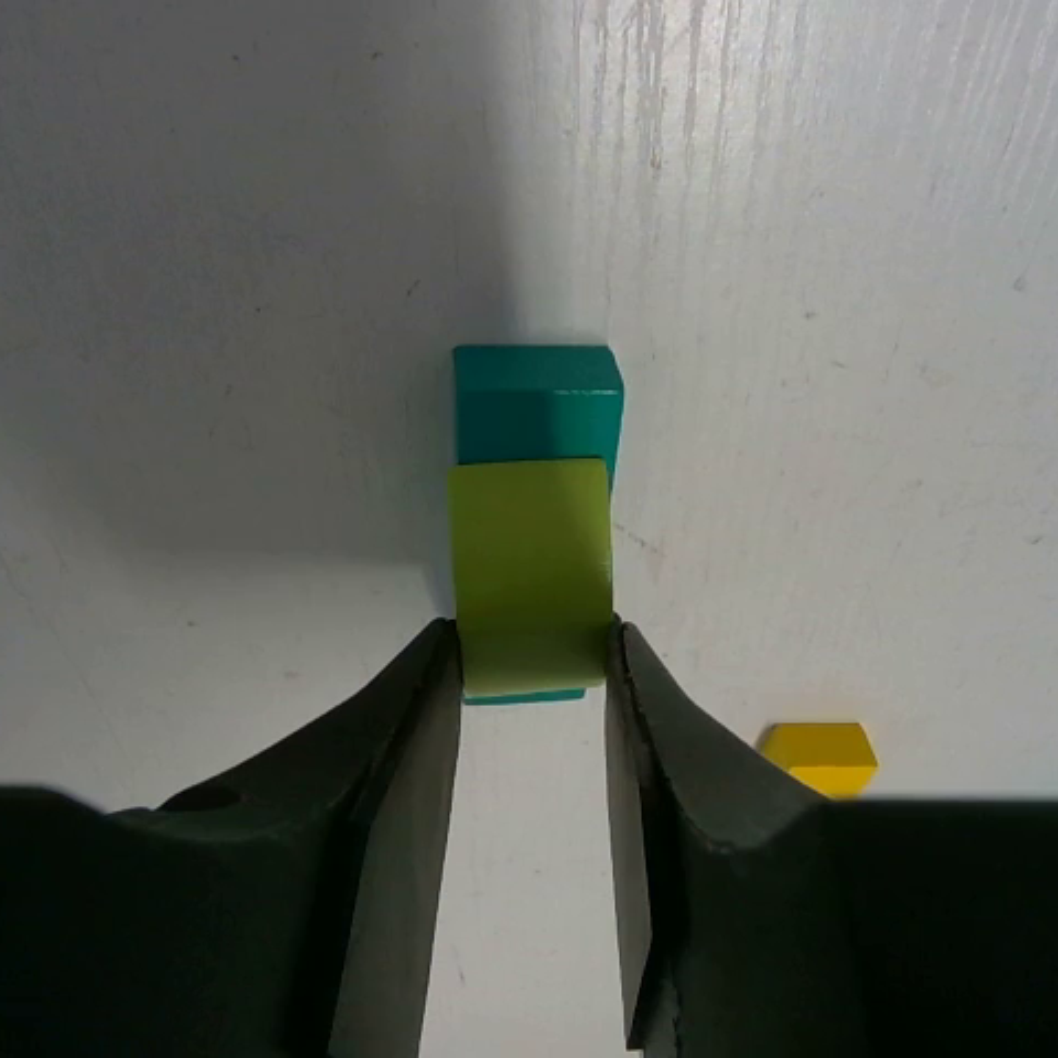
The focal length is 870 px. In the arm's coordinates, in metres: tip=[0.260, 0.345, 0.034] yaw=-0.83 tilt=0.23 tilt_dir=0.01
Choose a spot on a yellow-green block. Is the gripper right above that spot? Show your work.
Yellow-green block: at (532, 563)
Going straight down, the gripper lands at: (535, 638)
Offset right in the picture ≈ 0.000 m
Offset up in the picture ≈ 0.021 m
Picture right, in the arm's axes = (cos(yaw), sin(yaw)) = (cos(-0.83), sin(-0.83)) = (0.675, -0.738)
Picture up, in the arm's axes = (-sin(yaw), cos(yaw)) = (0.738, 0.675)
Move = offset right × picture right + offset up × picture up = 0.000 × (0.675, -0.738) + 0.021 × (0.738, 0.675) = (0.015, 0.014) m
New position = tip + move = (0.260, 0.345) + (0.015, 0.014) = (0.275, 0.359) m
Length of the move = √(0.015² + 0.014²) = 0.021 m
Lined up (within 0.02 m)? 0.021 ≥ 0.02, so no
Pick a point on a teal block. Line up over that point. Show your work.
Teal block: at (536, 397)
Going straight down, the gripper lands at: (535, 638)
Offset right in the picture ≈ 0.002 m
Offset up in the picture ≈ 0.043 m
Picture right, in the arm's axes = (cos(yaw), sin(yaw)) = (cos(-0.83), sin(-0.83)) = (0.675, -0.738)
Picture up, in the arm's axes = (-sin(yaw), cos(yaw)) = (0.738, 0.675)
Move = offset right × picture right + offset up × picture up = 0.002 × (0.675, -0.738) + 0.043 × (0.738, 0.675) = (0.033, 0.028) m
New position = tip + move = (0.260, 0.345) + (0.033, 0.028) = (0.293, 0.373) m
Length of the move = √(0.033² + 0.028²) = 0.043 m
Already lined up (within 0.02 m)? 0.043 ≥ 0.02, so no
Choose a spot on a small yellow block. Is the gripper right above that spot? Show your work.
Small yellow block: at (818, 757)
Going straight down, the gripper lands at: (535, 638)
Offset right in the picture ≈ 0.070 m
Offset up in the picture ≈ -0.070 m
Picture right, in the arm's axes = (cos(yaw), sin(yaw)) = (cos(-0.83), sin(-0.83)) = (0.675, -0.738)
Picture up, in the arm's axes = (-sin(yaw), cos(yaw)) = (0.738, 0.675)
Move = offset right × picture right + offset up × picture up = 0.070 × (0.675, -0.738) + (-0.070) × (0.738, 0.675) = (-0.004, -0.099) m
New position = tip + move = (0.260, 0.345) + (-0.004, -0.099) = (0.256, 0.246) m
Length of the move = √((-0.004)² + (-0.099)²) = 0.099 m
Lined up (within 0.02 m)? 0.099 ≥ 0.02, so no
